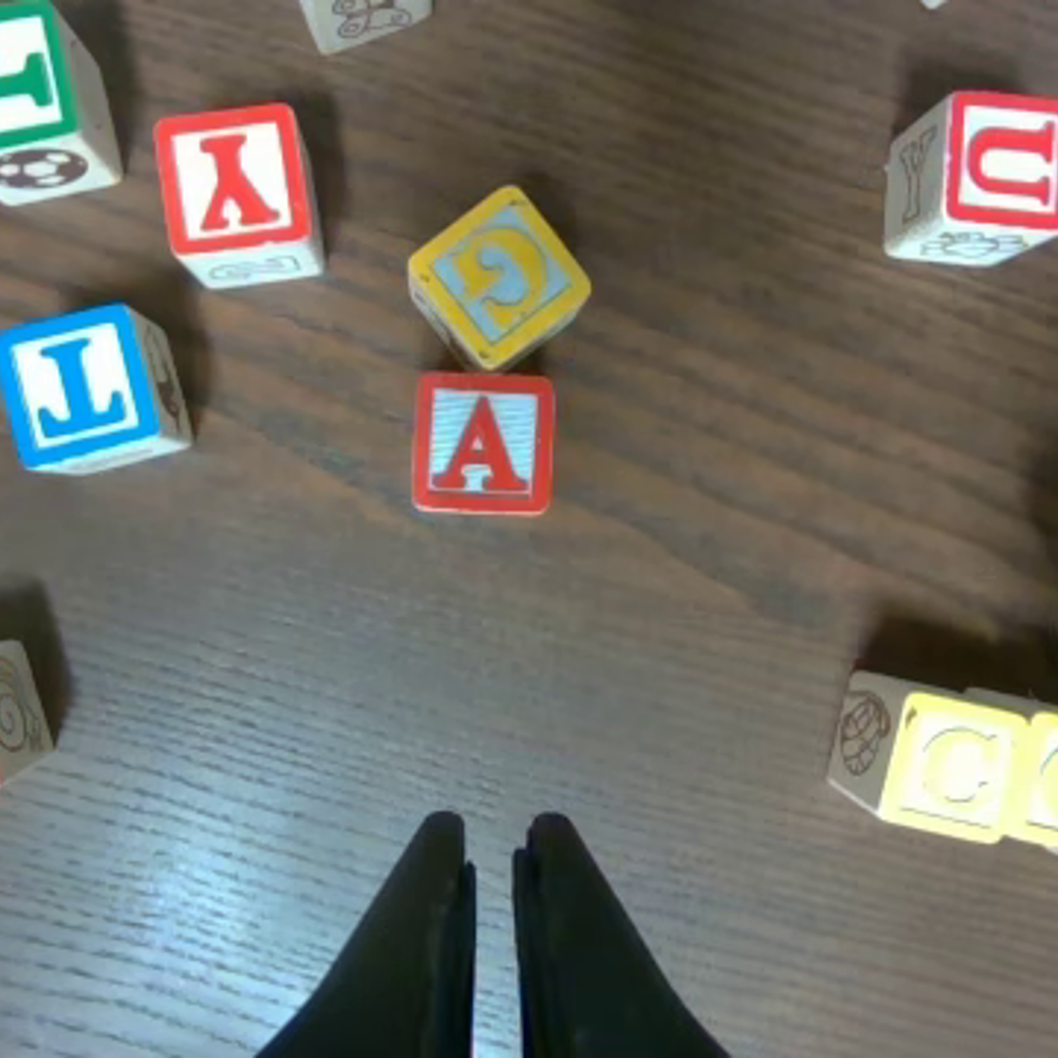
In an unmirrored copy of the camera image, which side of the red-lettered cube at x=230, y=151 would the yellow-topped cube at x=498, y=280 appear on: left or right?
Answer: right
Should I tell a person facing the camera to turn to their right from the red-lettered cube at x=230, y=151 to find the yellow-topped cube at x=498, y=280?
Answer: no
